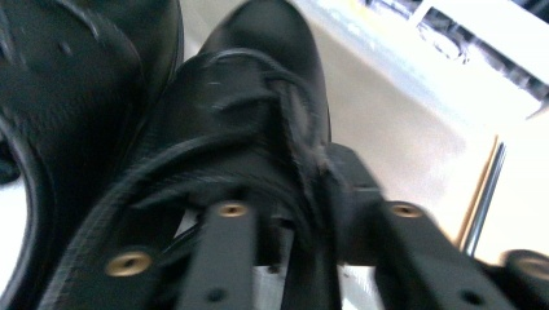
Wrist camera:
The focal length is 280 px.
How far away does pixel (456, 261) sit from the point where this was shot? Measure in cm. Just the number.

5.6

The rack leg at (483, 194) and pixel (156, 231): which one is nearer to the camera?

pixel (156, 231)

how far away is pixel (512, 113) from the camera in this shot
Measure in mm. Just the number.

293

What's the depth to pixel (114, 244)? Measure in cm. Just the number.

6.7

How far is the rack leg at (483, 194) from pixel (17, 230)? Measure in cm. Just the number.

32.8

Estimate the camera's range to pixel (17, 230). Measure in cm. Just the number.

13.7

